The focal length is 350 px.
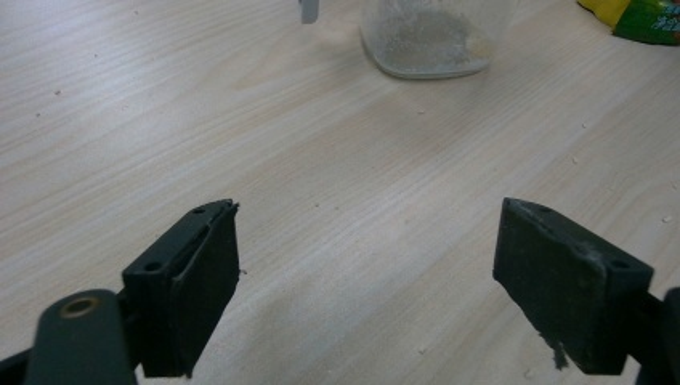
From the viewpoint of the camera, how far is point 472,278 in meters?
0.132

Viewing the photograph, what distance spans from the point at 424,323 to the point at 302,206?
66 mm

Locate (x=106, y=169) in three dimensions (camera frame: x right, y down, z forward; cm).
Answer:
(-10.4, -1.0, 15.4)

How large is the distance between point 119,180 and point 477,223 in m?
0.155

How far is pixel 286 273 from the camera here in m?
0.131

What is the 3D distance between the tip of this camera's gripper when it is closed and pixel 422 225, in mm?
39

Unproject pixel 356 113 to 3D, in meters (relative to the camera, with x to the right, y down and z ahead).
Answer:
(0.008, -0.041, 0.178)

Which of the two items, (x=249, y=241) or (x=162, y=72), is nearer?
(x=249, y=241)

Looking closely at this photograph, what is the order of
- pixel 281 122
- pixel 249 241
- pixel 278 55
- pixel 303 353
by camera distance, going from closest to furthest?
pixel 303 353, pixel 249 241, pixel 281 122, pixel 278 55

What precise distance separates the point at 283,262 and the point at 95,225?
0.256 feet

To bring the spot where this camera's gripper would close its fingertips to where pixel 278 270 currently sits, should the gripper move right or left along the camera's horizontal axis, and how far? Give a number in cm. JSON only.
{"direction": "left", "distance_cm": 3.3}

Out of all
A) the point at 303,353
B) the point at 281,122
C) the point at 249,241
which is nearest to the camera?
the point at 303,353

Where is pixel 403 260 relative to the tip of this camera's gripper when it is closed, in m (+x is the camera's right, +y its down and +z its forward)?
(0.015, 0.019, 0.022)

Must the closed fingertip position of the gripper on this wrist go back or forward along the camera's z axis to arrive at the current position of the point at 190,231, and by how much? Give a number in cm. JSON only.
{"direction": "back", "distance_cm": 3.9}

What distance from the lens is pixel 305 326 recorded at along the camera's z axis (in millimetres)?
121

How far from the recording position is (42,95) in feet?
0.584

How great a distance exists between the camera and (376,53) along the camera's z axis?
0.671 ft

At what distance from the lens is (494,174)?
159mm

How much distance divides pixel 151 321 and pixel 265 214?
0.084 m

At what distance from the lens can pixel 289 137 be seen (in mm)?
167

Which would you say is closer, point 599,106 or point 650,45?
point 599,106

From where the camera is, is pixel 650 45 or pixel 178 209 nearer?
pixel 178 209

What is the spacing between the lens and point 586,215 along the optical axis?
148mm

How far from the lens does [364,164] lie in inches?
6.30

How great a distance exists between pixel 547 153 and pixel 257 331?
0.152 meters

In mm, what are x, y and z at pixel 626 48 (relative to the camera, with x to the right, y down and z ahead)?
(178, -90, 215)

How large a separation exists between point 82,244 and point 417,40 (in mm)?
202
